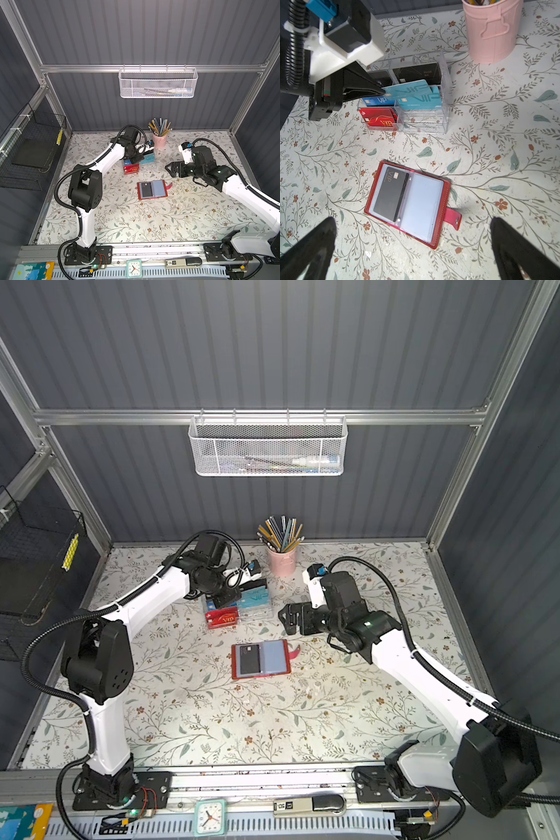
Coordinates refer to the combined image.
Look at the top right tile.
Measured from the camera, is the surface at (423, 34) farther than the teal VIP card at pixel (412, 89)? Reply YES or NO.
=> YES
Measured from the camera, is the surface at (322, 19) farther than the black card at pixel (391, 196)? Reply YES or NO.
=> NO
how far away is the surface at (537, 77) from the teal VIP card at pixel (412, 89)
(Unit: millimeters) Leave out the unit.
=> 222
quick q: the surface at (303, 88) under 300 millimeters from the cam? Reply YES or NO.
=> YES
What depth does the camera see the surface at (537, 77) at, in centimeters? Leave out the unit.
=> 28.4
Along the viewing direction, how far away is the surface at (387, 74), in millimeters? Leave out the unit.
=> 295
